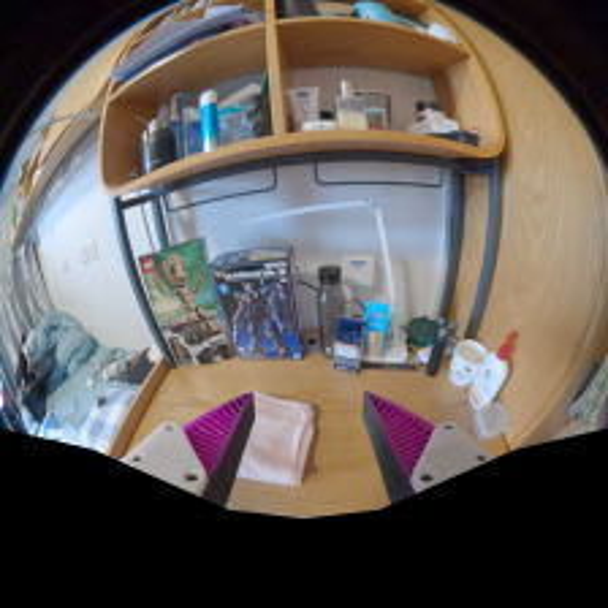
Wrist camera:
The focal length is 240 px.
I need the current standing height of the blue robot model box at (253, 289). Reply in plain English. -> As it sits, the blue robot model box at (253, 289) is 31.0 centimetres tall.
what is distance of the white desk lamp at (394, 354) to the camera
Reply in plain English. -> The white desk lamp at (394, 354) lies at roughly 61.3 centimetres from the camera.
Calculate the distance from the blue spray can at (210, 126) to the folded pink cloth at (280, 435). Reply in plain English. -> From the blue spray can at (210, 126) to the folded pink cloth at (280, 435) it is 62.0 centimetres.
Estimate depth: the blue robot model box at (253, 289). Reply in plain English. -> The blue robot model box at (253, 289) appears at a camera distance of 54.7 centimetres.
